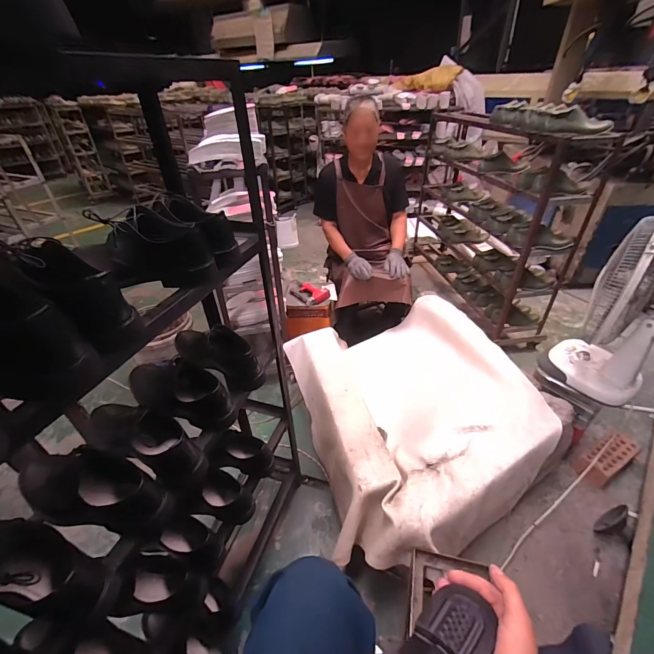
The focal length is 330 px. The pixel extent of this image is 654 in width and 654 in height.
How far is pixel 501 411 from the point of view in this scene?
112.9 cm

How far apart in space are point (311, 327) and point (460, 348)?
725 mm

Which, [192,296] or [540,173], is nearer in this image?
[192,296]

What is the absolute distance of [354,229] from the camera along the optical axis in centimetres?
174.1

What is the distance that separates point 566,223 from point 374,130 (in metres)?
1.66

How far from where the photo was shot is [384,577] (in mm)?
1037

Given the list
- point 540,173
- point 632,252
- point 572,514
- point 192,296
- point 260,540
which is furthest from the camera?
point 540,173

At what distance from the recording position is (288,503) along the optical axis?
125.3 cm

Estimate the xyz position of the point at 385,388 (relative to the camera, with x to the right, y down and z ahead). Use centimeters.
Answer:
(21.4, 22.5, 121.4)

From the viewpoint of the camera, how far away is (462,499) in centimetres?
90.7

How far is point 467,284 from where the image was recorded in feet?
6.47

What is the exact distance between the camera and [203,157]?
45.77 inches

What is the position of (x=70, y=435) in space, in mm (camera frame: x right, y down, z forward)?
(-1110, 469, 1445)

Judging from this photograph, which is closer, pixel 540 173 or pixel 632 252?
pixel 632 252

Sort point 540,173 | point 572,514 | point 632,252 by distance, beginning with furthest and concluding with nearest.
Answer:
point 540,173 → point 572,514 → point 632,252

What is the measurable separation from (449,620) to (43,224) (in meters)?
2.74

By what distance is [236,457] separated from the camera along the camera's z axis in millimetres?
893

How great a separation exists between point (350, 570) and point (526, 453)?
2.197 feet

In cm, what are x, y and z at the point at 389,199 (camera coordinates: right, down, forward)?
(32.5, -66.1, 173.6)

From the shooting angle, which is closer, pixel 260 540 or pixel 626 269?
pixel 626 269

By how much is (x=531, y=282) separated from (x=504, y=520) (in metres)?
1.09

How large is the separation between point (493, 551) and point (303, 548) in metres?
0.63

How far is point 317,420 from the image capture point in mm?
1314
